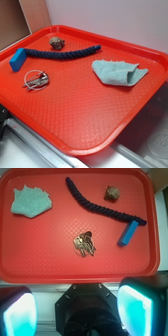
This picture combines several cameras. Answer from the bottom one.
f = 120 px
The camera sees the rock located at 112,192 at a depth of 27.4 centimetres.
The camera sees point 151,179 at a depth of 30.5 centimetres.
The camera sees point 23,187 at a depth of 29.4 centimetres.
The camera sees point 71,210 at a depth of 29.6 centimetres.
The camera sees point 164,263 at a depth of 31.1 centimetres.
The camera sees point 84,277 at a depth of 28.5 centimetres.
